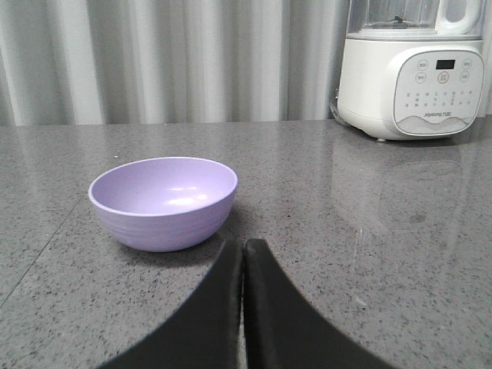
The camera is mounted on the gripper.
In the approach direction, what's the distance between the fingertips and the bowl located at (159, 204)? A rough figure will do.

approx. 0.26m

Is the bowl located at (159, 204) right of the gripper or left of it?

left

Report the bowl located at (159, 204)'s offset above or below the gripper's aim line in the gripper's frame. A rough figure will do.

down: 0.10m

